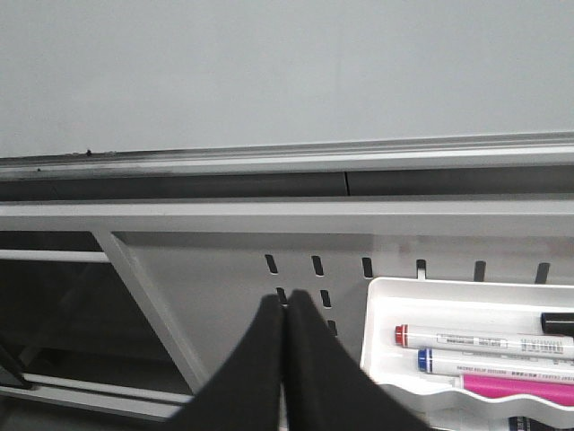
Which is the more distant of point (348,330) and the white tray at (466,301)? Point (348,330).
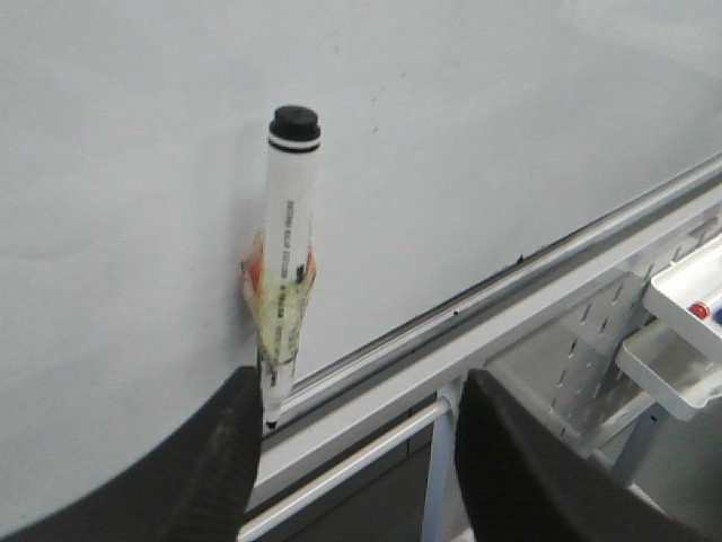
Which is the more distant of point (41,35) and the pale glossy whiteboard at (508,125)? The pale glossy whiteboard at (508,125).
